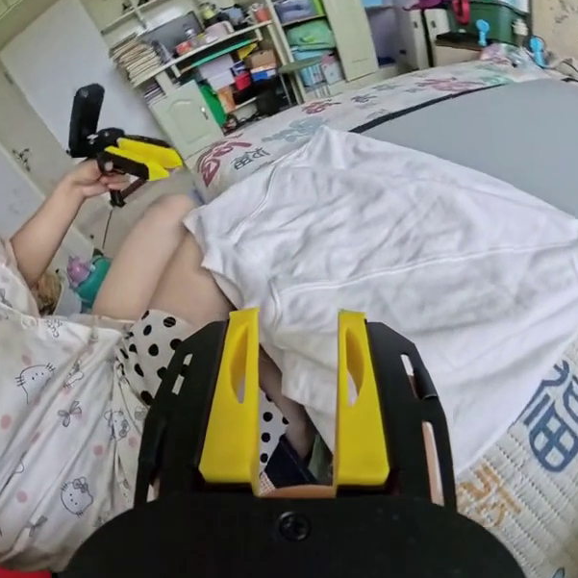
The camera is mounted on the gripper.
- Work out whether the point at (x=485, y=513) or the point at (x=380, y=299) is the more distant one.
A. the point at (x=380, y=299) B. the point at (x=485, y=513)
- A
- Report the depth value at the point at (x=515, y=301).
A. 10.0 inches B. 6.7 inches
- A
- Tell me the distance from the viewpoint to the point at (x=418, y=254).
A. 60.2 inches B. 13.6 inches C. 28.6 inches D. 126.5 inches
- B
- Which of the point at (x=467, y=287) and the point at (x=333, y=227) is the camera farther from?
A. the point at (x=333, y=227) B. the point at (x=467, y=287)
- A
- The point at (x=519, y=304) is how far from the camera?
A. 84.4 inches B. 20.2 inches C. 41.3 inches D. 9.9 inches
- D
